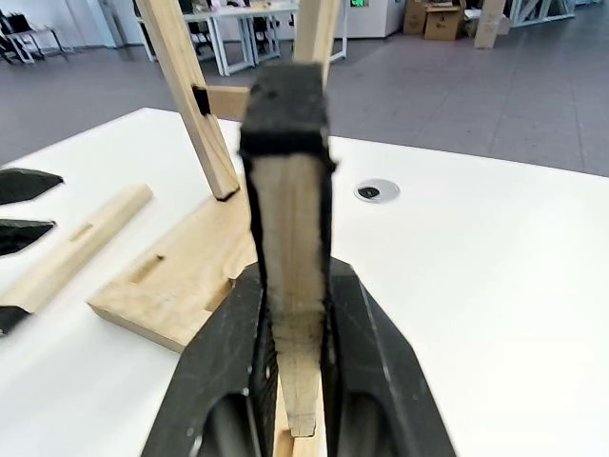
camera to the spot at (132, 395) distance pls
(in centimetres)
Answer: 21.4 centimetres
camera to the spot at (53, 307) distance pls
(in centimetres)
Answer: 28.3 centimetres
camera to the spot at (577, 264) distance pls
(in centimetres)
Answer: 26.3 centimetres
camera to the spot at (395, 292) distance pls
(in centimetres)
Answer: 26.1 centimetres
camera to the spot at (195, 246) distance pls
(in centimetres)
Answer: 29.4 centimetres
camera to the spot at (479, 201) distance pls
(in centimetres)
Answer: 34.2 centimetres
